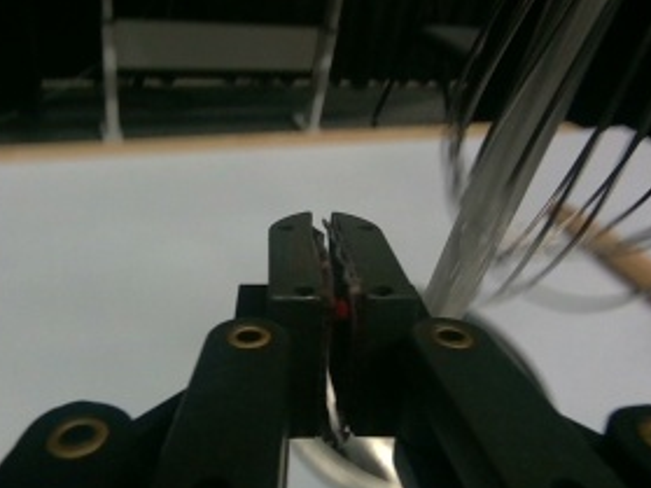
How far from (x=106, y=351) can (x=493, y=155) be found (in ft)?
0.622

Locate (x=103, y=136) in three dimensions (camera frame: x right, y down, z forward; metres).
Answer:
(-0.744, -0.361, 1.628)

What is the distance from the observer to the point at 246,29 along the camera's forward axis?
1.599m

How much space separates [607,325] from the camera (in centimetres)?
33.1

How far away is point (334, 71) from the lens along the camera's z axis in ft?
7.184

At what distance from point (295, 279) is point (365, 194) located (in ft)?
1.062

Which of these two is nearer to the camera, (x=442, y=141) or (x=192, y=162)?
(x=192, y=162)

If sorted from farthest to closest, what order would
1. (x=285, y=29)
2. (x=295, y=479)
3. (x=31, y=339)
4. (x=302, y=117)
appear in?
1. (x=302, y=117)
2. (x=285, y=29)
3. (x=31, y=339)
4. (x=295, y=479)

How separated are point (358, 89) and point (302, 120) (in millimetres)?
439

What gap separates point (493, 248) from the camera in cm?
20.8

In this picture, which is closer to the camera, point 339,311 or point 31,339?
point 339,311

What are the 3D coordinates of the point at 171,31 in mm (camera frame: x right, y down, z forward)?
(-473, -652, 1505)

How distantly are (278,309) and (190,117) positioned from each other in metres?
1.902

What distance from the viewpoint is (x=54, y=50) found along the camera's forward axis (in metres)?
1.756

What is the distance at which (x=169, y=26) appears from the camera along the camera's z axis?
4.911 ft

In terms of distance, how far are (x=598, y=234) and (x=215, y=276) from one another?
0.301m

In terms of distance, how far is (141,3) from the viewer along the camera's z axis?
5.438 feet

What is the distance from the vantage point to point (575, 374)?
291mm

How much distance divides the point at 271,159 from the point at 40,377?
0.257 meters

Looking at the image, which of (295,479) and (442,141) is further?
(442,141)

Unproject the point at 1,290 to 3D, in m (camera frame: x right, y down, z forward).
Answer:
(-0.169, 0.024, 0.248)

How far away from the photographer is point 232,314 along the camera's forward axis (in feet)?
0.893

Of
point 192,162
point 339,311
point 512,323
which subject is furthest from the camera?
point 192,162
